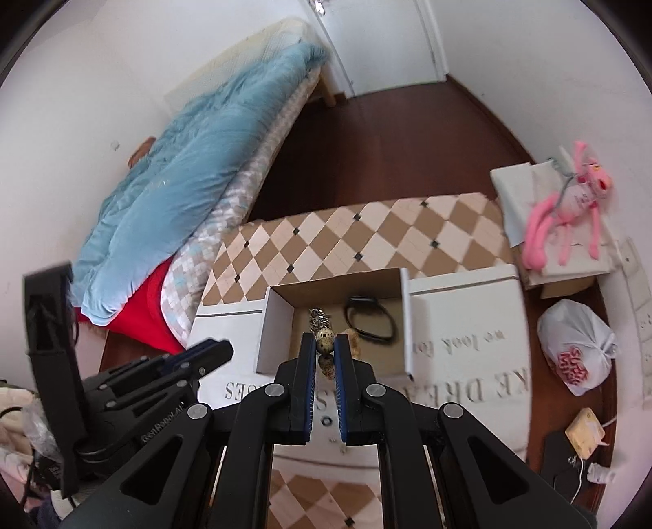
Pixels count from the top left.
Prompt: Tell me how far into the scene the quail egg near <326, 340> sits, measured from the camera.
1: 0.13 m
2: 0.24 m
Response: 1: 0.13 m

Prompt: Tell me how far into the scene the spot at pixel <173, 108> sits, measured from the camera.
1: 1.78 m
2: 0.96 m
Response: 1: 1.78 m

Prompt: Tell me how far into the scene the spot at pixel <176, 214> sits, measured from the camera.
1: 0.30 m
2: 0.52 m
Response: 2: 0.52 m

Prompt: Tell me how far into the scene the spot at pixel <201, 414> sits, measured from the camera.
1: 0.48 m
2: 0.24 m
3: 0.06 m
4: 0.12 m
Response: 3: 0.06 m

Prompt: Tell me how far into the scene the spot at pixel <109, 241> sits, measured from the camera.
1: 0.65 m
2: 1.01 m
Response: 1: 0.65 m

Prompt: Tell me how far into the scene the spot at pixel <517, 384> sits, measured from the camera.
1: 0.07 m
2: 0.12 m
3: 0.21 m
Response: 3: 0.21 m

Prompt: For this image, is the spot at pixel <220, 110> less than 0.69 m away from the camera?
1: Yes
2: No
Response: 2: No

